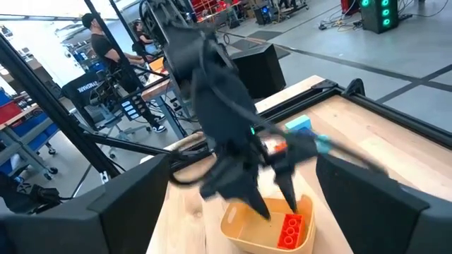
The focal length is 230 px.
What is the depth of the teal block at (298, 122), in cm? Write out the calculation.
True size ≈ 6.2 cm
Opposite edges: (286, 123), (310, 122)
Apparent size = √((310 - 286)² + (123 - 122)²) = 24 px
Distance = focal length · true size / apparent size = 230 · 6.2 / 24 = 59.4 cm
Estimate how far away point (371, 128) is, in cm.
52.0
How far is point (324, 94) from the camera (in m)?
0.69
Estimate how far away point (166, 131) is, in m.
2.94
